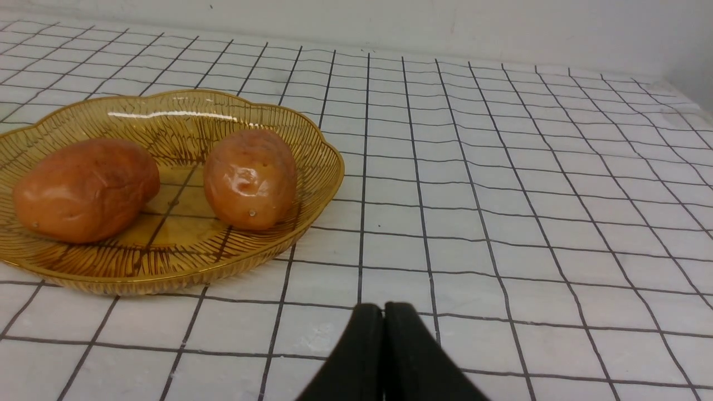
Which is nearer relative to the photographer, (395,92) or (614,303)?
(614,303)

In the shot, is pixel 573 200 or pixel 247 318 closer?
pixel 247 318

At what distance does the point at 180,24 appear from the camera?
0.735 metres

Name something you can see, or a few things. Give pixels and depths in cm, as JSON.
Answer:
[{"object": "amber plate", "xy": [167, 117], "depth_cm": 43.6}]

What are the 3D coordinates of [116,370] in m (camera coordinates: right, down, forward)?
(-0.129, 0.083, 0.261)

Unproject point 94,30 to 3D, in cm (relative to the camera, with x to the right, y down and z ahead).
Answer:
(-38.1, -25.1, 70.9)

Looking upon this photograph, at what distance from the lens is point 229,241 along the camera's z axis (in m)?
0.351

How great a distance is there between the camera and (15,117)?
19.15 inches

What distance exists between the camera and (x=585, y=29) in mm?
696

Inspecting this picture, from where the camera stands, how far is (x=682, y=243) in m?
0.399

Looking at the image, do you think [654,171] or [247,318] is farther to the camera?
[654,171]

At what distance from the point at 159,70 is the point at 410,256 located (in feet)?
1.405

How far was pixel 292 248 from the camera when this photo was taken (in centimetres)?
35.1

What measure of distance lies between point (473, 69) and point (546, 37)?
11.9 centimetres

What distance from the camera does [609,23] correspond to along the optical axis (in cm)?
68.8

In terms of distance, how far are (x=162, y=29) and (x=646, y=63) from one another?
689 mm

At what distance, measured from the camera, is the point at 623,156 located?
0.511 metres
